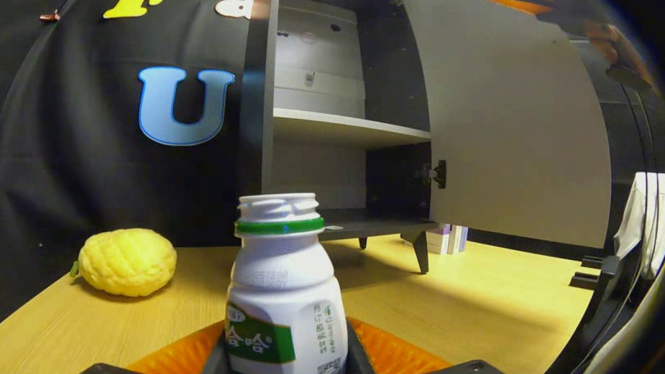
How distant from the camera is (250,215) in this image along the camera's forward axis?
0.10 m

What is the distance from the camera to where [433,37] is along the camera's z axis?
486mm

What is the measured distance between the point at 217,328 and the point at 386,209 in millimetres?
608

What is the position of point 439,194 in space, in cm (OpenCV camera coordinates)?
(22.6, 1.6, 52.0)

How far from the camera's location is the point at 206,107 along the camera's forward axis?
0.71 meters

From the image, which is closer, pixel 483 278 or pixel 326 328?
pixel 326 328

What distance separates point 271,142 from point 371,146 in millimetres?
383

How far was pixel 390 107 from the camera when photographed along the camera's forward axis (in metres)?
0.68

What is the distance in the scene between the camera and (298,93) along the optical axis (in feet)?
2.24

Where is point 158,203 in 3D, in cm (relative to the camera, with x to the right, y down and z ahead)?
(-50.6, 5.2, 64.3)

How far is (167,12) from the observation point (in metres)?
0.62

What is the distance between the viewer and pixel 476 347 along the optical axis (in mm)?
247

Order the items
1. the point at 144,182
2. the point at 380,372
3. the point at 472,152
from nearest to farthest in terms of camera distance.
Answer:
the point at 380,372, the point at 472,152, the point at 144,182

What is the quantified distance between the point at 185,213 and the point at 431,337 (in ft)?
2.35

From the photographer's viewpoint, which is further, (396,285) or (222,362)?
(396,285)

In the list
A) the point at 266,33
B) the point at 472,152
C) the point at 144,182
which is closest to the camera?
the point at 266,33

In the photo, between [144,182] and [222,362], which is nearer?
[222,362]

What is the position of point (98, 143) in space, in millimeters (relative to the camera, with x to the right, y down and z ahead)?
(-680, -162, 541)

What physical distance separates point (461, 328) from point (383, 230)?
250 millimetres

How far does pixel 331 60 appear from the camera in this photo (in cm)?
73.2

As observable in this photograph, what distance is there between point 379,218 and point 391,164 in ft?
0.58

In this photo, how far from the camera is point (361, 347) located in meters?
0.10

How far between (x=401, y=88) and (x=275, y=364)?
0.69 meters
